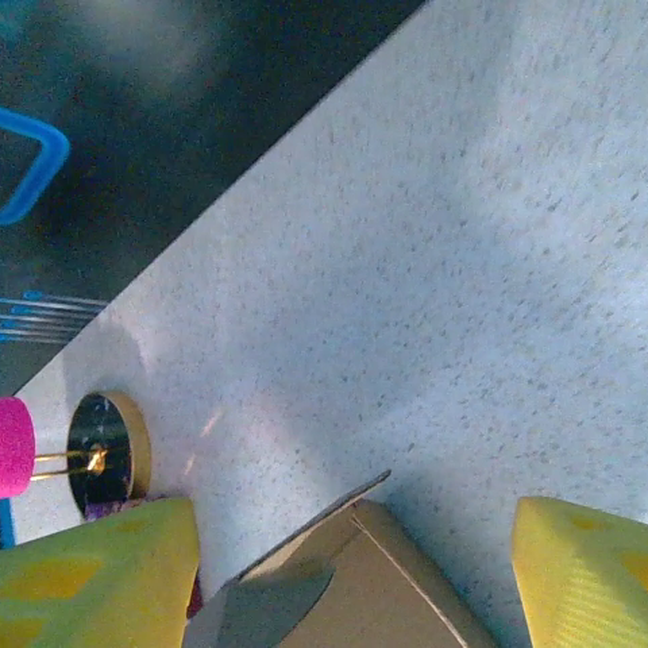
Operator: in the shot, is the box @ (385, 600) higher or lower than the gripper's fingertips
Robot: Lower.
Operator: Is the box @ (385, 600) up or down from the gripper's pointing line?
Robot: Down.
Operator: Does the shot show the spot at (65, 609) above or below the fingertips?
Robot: Below.
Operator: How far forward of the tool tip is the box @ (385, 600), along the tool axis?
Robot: 176 mm.
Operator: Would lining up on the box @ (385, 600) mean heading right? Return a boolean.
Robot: True
